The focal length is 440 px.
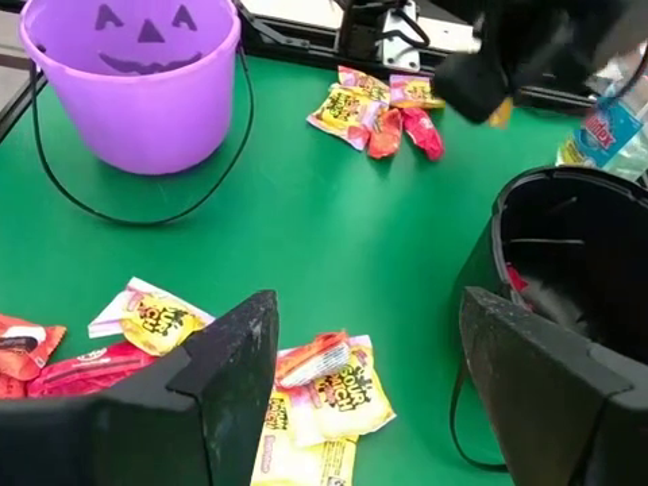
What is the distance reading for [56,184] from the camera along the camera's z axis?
0.40 meters

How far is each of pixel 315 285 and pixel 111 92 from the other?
22.7 cm

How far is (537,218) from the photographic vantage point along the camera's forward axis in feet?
1.21

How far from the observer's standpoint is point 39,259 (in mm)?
375

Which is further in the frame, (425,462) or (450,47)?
(450,47)

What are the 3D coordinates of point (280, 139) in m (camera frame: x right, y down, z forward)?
(-0.050, -0.118, 0.499)

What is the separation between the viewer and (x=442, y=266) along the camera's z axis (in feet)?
1.41

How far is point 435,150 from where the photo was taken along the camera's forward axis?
0.51 m

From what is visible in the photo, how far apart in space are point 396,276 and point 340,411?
140 mm

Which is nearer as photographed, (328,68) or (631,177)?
(631,177)

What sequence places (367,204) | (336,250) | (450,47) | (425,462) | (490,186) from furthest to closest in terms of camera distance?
(450,47) > (490,186) > (367,204) > (336,250) > (425,462)

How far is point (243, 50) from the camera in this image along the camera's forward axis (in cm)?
57.3

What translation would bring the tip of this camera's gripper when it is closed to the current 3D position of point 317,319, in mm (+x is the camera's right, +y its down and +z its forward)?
(-16, 48, 270)

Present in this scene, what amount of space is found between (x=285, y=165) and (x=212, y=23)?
6.15 inches

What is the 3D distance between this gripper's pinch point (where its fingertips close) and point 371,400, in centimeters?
24.9

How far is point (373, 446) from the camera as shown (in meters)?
0.33

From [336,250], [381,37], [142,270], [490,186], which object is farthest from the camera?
[381,37]

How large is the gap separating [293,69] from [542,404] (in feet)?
1.87

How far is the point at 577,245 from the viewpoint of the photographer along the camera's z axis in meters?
0.39

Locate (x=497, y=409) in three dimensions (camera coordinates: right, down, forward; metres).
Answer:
(0.035, 0.034, 0.088)

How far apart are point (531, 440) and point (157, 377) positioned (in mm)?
64

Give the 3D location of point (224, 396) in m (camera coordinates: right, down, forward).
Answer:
(-0.016, 0.024, 0.068)

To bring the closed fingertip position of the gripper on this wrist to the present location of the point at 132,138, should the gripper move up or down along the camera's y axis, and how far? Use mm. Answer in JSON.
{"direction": "up", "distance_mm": 109}

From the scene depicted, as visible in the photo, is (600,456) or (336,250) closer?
(600,456)

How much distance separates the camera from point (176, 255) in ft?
1.30

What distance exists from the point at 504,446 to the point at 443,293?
0.33 m

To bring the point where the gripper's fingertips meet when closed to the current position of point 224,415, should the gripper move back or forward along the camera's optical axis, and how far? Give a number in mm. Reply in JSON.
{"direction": "back", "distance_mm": 41}
